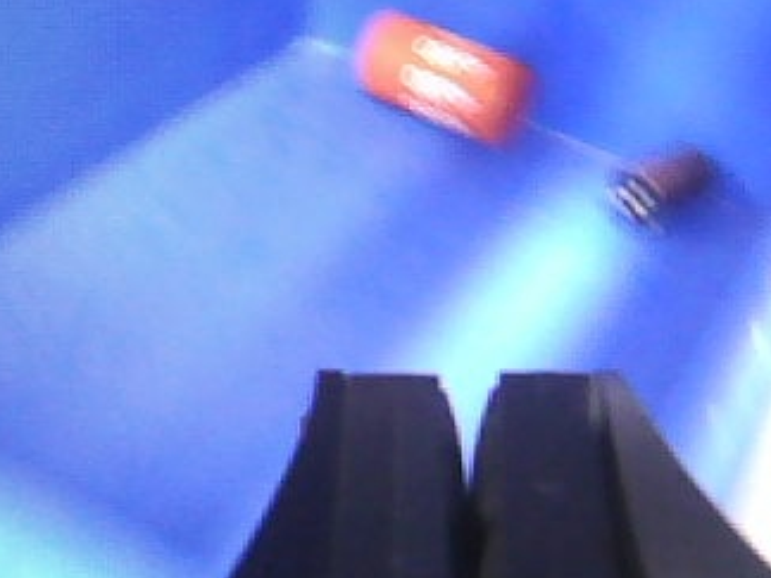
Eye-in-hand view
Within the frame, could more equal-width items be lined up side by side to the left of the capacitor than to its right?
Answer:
yes
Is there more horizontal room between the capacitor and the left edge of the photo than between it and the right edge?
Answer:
yes
